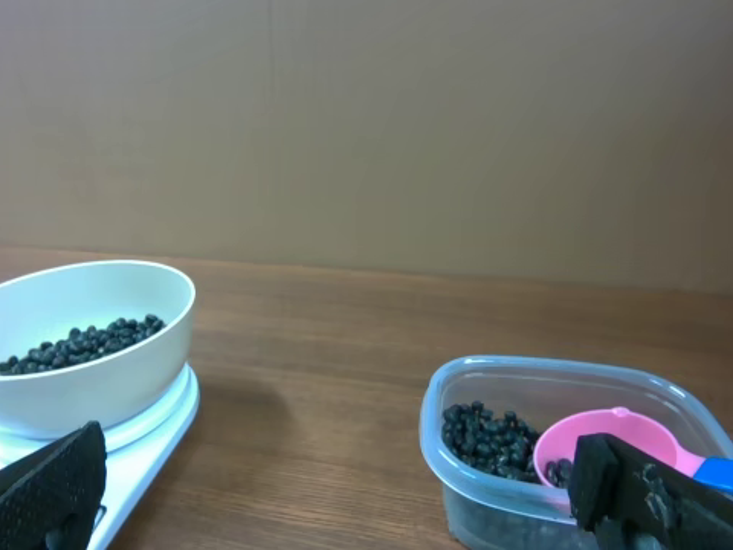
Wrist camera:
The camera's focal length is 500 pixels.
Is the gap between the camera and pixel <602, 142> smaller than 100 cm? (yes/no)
Yes
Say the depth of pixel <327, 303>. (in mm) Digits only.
559
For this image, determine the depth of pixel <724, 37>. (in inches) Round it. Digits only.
19
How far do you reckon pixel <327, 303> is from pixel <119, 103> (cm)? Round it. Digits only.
37
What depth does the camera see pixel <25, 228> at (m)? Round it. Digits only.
0.71
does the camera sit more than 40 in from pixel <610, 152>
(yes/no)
No
